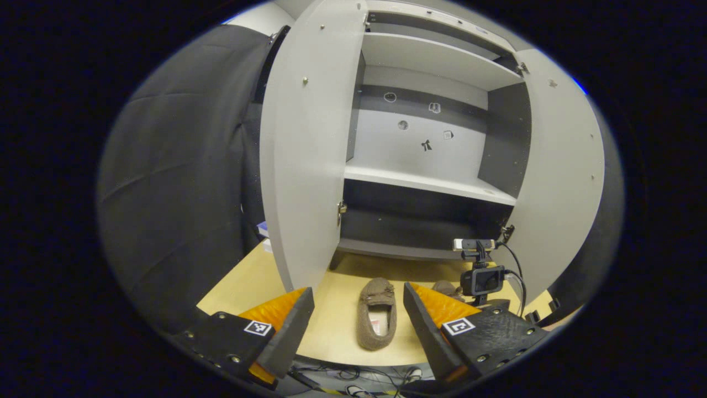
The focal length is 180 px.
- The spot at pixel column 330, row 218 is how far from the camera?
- 33.5 cm
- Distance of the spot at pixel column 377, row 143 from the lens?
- 54.5 cm
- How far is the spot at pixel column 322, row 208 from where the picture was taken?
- 27.6 cm
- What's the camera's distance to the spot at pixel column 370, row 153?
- 56.1 cm
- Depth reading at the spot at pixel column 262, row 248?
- 56.2 cm
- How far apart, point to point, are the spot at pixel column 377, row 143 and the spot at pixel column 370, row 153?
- 4.6 cm
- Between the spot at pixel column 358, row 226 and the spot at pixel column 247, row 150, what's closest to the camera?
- The spot at pixel column 358, row 226
